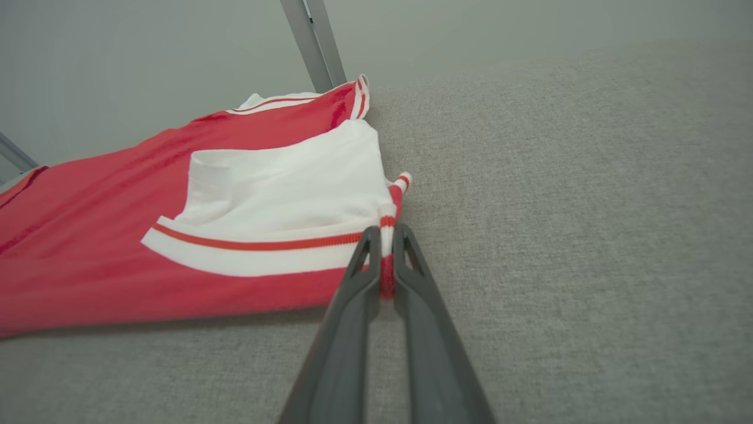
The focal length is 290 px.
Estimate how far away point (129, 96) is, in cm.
67.4
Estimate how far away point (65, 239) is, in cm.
19.8
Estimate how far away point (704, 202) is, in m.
0.12
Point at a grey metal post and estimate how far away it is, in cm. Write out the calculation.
Pixel: (315, 40)
Edge pixels: (298, 47), (333, 34)
Apparent size = √((333 − 298)² + (47 − 34)²) = 37 px
Actual size ≈ 7.5 cm
Distance from the camera = focal length × actual size ÷ apparent size = 290 × 7.5 ÷ 37 = 58.8 cm
